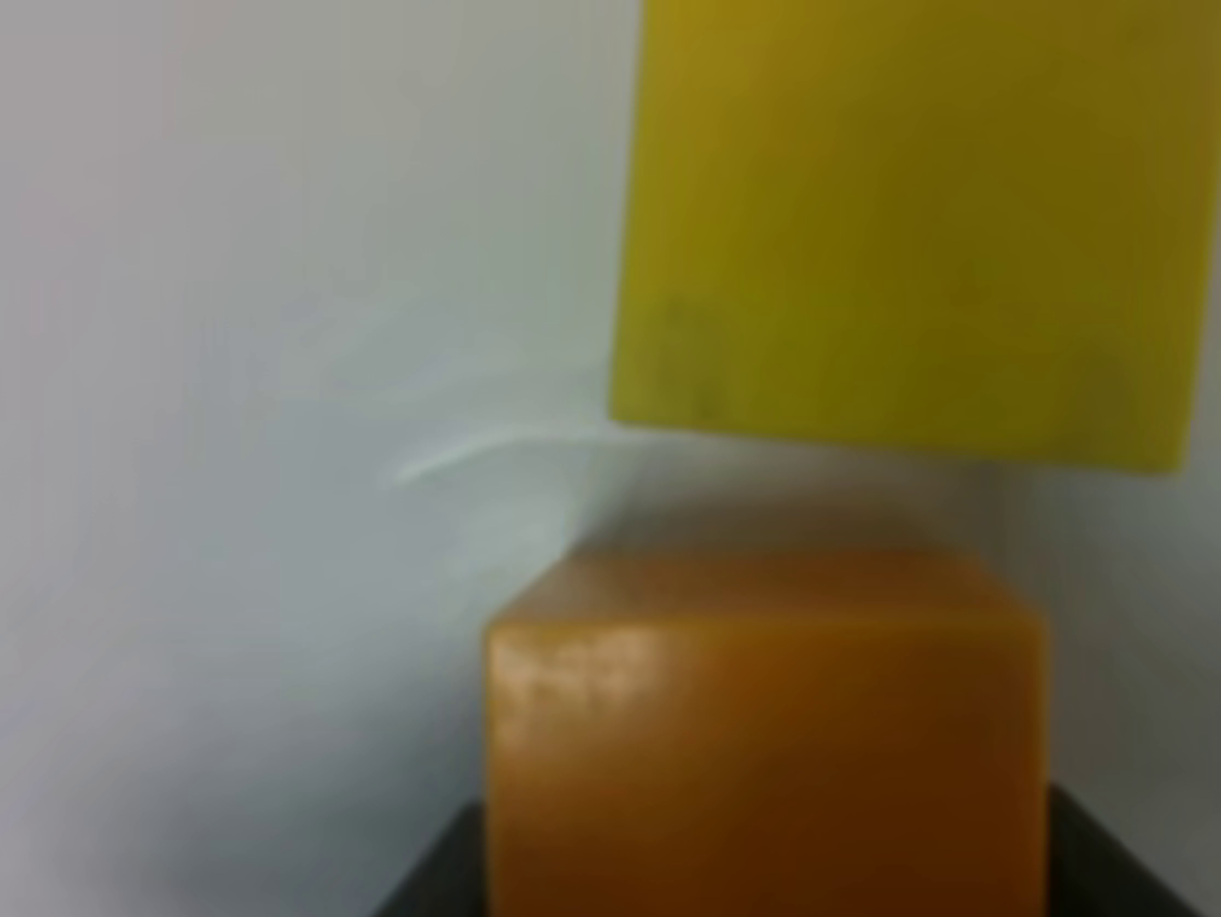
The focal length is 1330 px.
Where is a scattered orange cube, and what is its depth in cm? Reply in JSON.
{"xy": [766, 791], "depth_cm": 9.9}
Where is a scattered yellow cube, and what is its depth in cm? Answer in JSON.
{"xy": [931, 219], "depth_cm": 9.2}
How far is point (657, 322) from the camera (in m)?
0.094
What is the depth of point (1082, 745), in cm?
12.9
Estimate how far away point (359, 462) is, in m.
0.131
